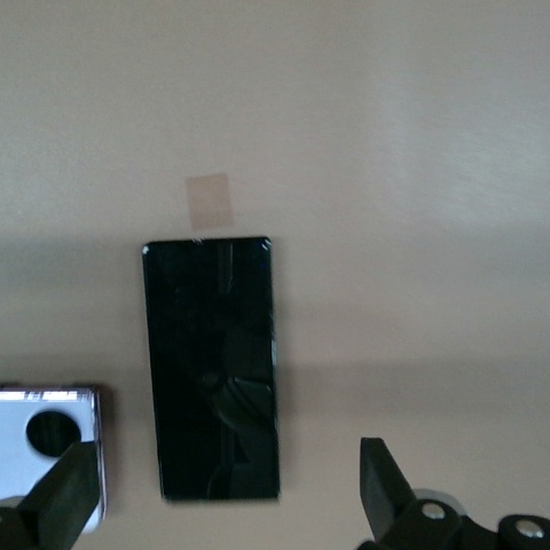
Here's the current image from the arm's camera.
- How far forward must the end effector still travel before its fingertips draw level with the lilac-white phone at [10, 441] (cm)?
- 8.8 cm.
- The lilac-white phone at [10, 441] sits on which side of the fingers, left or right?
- Left.
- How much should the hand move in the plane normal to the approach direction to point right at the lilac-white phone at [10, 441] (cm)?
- 13.4 cm to the left and 3.9 cm down.
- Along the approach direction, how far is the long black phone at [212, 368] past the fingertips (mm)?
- 88 mm.
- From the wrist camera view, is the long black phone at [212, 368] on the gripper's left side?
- Yes.
